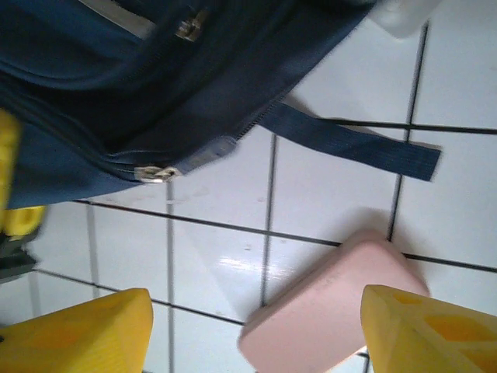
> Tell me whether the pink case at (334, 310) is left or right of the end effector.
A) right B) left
A)
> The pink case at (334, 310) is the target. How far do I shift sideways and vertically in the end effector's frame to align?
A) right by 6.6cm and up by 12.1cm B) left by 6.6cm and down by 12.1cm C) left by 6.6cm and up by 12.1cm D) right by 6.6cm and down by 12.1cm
D)
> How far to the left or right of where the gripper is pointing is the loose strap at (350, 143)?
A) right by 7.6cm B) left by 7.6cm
A)
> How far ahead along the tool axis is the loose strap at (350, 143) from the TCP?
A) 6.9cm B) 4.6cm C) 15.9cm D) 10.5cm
C)
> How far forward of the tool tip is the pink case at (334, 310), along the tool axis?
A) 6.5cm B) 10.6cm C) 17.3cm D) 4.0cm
B)
